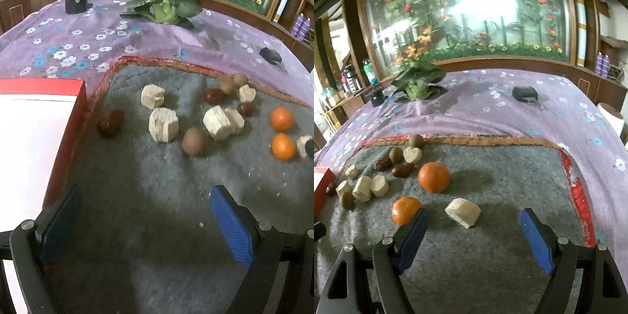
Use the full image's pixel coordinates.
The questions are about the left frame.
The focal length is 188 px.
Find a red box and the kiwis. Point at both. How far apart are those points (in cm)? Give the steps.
Red box: at (6, 87), depth ≈ 16.5 cm
Kiwis: at (193, 140), depth ≈ 15.4 cm
Offset in the image plane ≈ 21.0 cm
Depth offset = 16.5 - 15.4 = 1.1 cm
Distance = √(offset in the image plane² + depth offset²) = √(21.0² + 1.1²) = 21.0 cm
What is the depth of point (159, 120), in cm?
16.2
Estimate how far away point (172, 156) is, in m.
0.163
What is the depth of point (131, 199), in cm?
13.4
